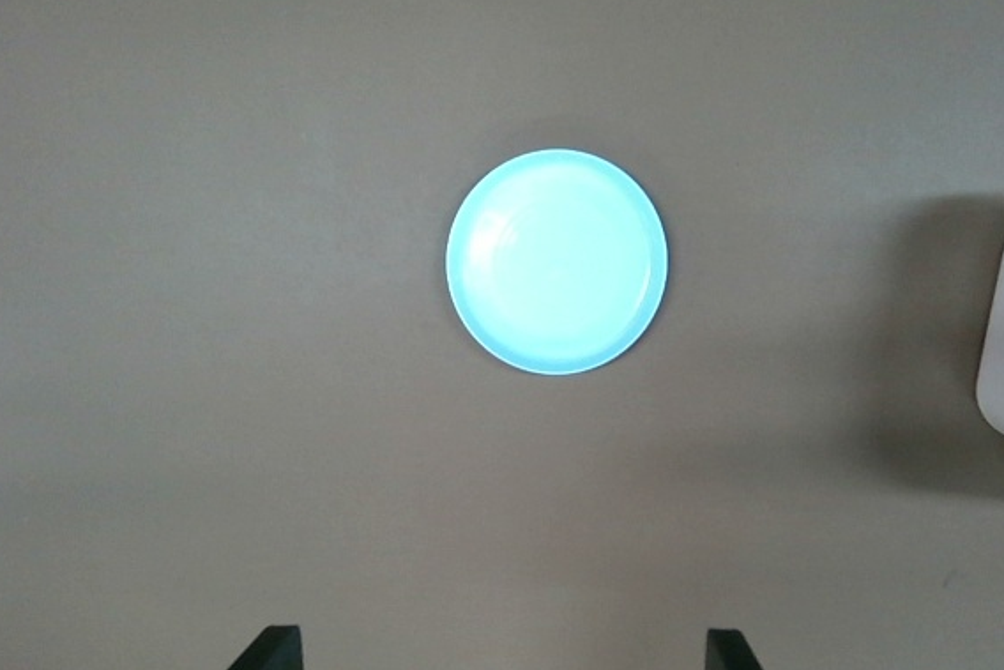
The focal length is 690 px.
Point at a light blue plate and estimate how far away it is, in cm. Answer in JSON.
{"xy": [559, 241], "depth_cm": 58.3}
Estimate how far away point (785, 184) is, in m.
0.570
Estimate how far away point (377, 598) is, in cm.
66.2
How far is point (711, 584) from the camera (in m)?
0.640
